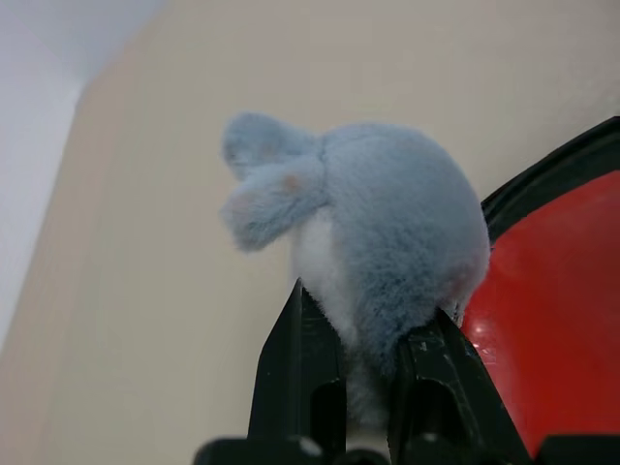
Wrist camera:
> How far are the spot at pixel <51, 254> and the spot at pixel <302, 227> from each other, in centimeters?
44.2 centimeters.
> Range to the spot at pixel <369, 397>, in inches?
2.7 inches.
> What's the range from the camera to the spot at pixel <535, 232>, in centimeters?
14.0 centimeters.
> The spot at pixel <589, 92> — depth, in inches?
5.8 inches.
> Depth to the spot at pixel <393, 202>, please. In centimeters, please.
6.9 centimeters.
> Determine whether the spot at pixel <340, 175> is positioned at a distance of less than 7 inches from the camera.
Yes.
